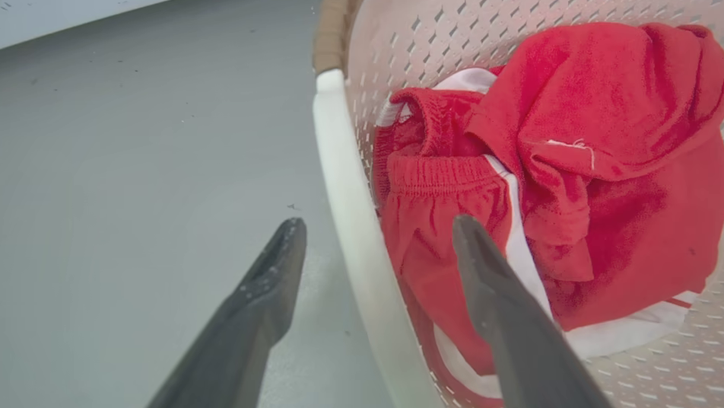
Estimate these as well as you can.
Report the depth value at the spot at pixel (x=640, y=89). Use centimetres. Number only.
21.1
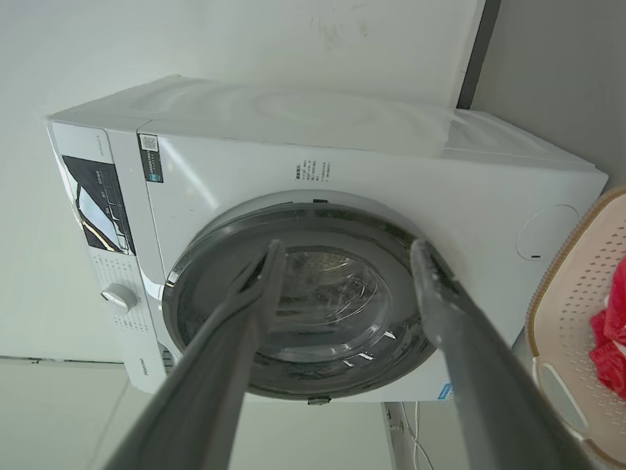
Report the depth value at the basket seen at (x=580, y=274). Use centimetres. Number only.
43.3
